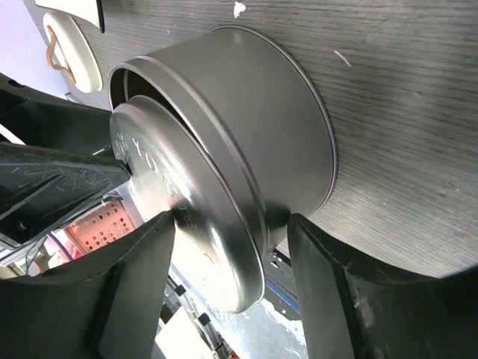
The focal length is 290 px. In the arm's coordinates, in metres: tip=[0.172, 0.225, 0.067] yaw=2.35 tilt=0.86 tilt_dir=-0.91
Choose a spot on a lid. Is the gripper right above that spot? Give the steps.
Lid: pixel (214, 253)
Where the gripper would land: (230, 218)
Offset right in the image ≈ 0.013 m, ignoring height (the point only appears left of the landing spot because of the viewpoint)
Offset up in the image ≈ 0.004 m
Image right, in the arm's axes = (cos(yaw), sin(yaw)) = (cos(2.35), sin(2.35)) = (-0.703, 0.711)
Image up, in the arm's axes = (-sin(yaw), cos(yaw)) = (-0.711, -0.703)
Move = offset right × image right + offset up × image up = 0.013 × (-0.703, 0.711) + 0.004 × (-0.711, -0.703) = (-0.012, 0.006) m
Target = tip + move = (0.172, 0.225) + (-0.012, 0.006) = (0.160, 0.231) m
Distance to move = √((-0.012)² + 0.006²) = 0.013 m
Lined up (within 0.02 m)? 0.013 < 0.02, so yes
